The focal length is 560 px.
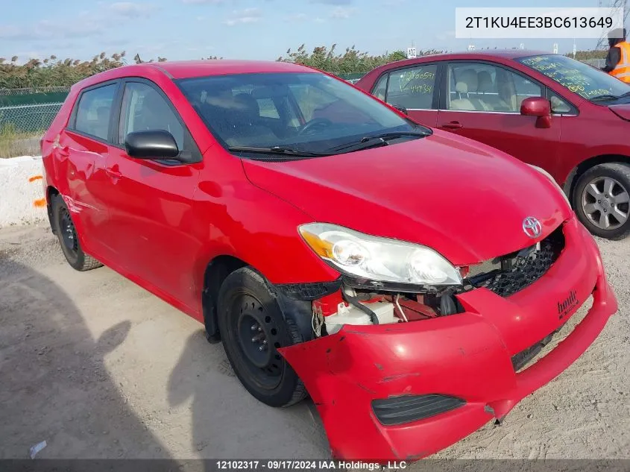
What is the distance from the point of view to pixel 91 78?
14.8 ft

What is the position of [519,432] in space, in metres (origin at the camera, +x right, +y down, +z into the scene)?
(0.93, 0.89, 2.52)

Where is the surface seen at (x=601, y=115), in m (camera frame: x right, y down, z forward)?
(2.49, -1.04, 4.83)

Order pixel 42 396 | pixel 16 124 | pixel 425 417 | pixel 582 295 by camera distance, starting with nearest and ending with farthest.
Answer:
pixel 425 417, pixel 582 295, pixel 42 396, pixel 16 124

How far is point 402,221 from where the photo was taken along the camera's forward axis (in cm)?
233

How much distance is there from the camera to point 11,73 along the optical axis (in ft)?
69.9

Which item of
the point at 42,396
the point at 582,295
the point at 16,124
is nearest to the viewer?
the point at 582,295

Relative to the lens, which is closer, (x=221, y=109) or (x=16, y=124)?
(x=221, y=109)

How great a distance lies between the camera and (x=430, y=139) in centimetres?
343

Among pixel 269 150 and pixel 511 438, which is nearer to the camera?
pixel 511 438

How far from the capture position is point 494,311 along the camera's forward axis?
218 centimetres

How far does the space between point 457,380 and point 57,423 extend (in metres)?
2.06

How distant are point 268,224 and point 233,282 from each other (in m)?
0.42

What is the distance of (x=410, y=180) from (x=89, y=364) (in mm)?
2255

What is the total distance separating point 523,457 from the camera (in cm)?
237

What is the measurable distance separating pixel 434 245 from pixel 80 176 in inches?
118

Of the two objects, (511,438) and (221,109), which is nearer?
(511,438)

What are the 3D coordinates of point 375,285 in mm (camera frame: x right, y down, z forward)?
(240, 198, 2209)

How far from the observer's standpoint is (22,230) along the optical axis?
639cm

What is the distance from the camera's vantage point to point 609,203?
15.7 ft

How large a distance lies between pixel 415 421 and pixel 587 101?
399cm

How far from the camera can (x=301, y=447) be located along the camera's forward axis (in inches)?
99.7

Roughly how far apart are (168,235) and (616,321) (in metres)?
2.74
